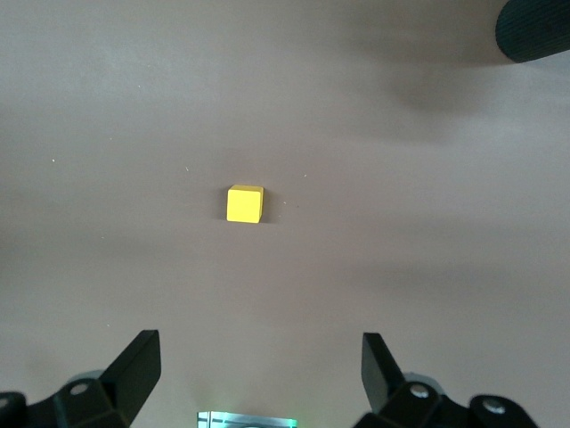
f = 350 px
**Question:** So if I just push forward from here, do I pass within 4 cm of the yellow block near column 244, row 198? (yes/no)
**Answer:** No.

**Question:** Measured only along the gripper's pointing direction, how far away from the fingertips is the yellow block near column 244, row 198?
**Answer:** That'd be 36.5 cm.

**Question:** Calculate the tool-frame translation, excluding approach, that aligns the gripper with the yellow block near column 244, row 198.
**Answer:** Shift 5.0 cm left and 4.4 cm up.

